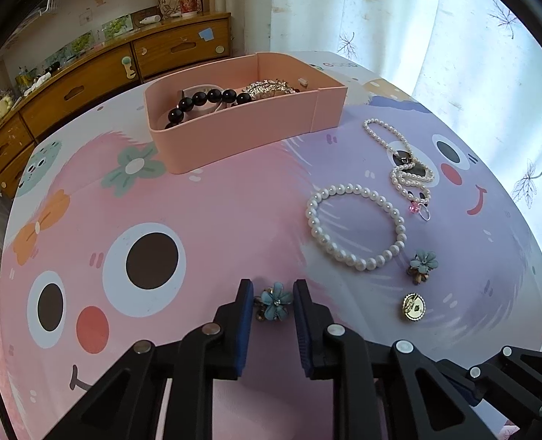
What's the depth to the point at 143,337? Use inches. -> 4.3 in
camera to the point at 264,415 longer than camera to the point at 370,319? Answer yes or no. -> No
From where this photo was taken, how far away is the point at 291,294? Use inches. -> 4.9 in
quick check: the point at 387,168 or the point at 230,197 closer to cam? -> The point at 230,197
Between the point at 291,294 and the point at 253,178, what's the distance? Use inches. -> 3.7 in
